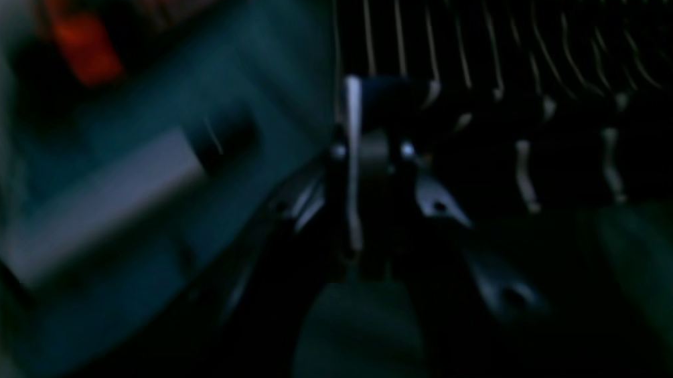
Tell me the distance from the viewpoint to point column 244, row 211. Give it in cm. 22.5 cm.
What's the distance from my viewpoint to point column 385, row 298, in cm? 23.3 cm.
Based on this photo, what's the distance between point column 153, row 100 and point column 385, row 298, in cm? 18.7 cm.
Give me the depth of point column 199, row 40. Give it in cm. 23.8 cm.
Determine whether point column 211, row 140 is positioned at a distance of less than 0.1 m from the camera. No.
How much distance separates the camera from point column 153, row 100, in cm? 22.6 cm.
